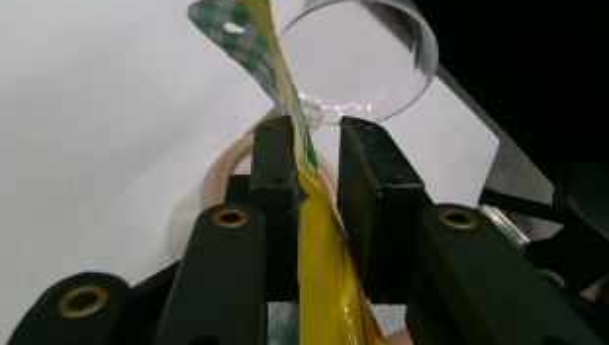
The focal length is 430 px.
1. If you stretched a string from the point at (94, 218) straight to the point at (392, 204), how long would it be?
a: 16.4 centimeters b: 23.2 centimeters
b: 23.2 centimeters
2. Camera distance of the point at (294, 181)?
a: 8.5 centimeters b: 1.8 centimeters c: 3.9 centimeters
a: 8.5 centimeters
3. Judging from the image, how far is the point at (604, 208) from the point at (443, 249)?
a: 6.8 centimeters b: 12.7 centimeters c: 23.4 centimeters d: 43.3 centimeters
d: 43.3 centimeters
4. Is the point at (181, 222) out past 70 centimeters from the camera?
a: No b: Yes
a: No
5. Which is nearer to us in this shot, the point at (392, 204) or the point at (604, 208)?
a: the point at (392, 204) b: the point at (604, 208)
a: the point at (392, 204)
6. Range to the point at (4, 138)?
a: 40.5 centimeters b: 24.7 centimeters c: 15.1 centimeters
b: 24.7 centimeters
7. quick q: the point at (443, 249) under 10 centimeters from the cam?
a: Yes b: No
a: Yes
